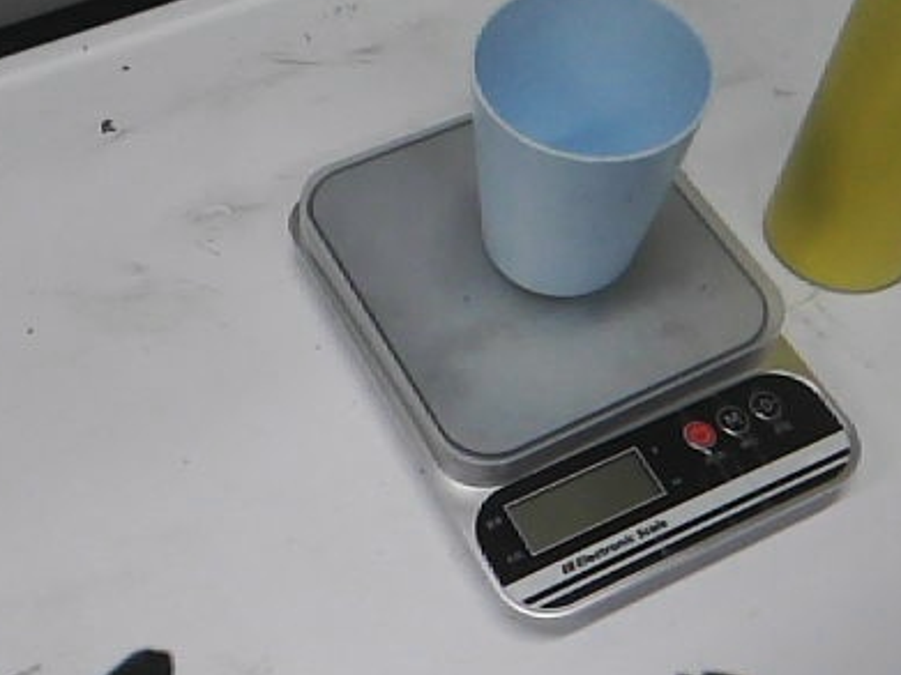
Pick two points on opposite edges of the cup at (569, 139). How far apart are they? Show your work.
Physical size: about 6.5 cm
Edges: (475, 139), (690, 139)
Apparent size = 690 - 475 = 215 px
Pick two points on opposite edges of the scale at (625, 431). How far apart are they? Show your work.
Physical size: about 14.6 cm
Edges: (408, 427), (738, 244)
Apparent size = sqrt((738 - 408)^2 + (427 - 244)^2) = 377 px
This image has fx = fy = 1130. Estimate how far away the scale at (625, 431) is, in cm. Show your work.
Depth = focal length * physical size / apparent size = 1130 * 14.6 / 377 = 43.8 cm
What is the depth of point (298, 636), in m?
0.387
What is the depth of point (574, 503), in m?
0.391
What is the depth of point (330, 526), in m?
0.407
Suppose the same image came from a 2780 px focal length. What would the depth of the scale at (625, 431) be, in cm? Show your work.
Depth = focal length * physical size / apparent size = 2780 * 14.6 / 377 = 107.7 cm
